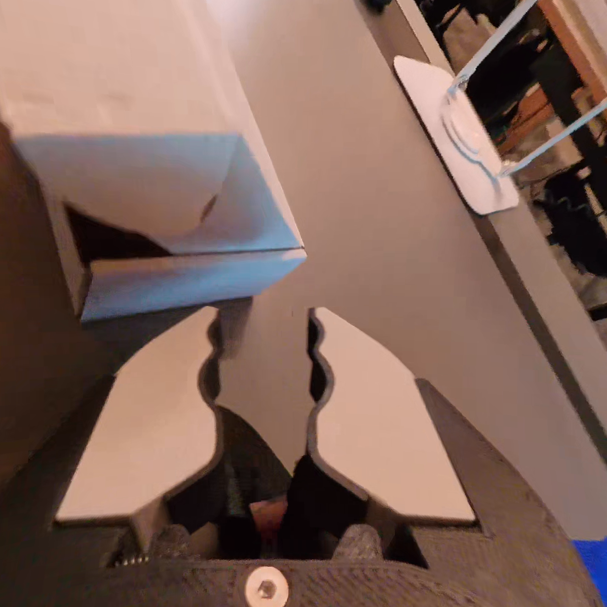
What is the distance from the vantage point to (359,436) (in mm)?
77

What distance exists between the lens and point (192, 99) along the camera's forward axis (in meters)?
0.09

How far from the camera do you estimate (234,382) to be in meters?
0.20

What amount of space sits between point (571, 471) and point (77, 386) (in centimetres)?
45.5

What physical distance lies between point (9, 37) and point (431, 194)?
1.353 feet

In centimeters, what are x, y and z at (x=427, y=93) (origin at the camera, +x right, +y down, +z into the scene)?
(15.3, -26.3, 52.3)

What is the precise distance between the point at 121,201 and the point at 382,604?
102 millimetres

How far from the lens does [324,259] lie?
287mm

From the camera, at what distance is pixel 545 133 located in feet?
12.51

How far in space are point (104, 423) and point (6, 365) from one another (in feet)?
0.35

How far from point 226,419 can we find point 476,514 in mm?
130

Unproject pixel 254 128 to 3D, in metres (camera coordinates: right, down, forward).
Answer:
(-0.031, -0.101, 0.227)

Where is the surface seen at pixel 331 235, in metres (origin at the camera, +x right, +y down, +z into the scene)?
(0.019, -0.051, 0.303)

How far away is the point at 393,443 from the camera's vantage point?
0.249ft

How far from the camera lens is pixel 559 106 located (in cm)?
155.5

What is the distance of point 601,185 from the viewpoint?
4.972ft

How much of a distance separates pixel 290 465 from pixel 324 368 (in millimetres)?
128

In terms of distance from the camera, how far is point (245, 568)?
0.159ft
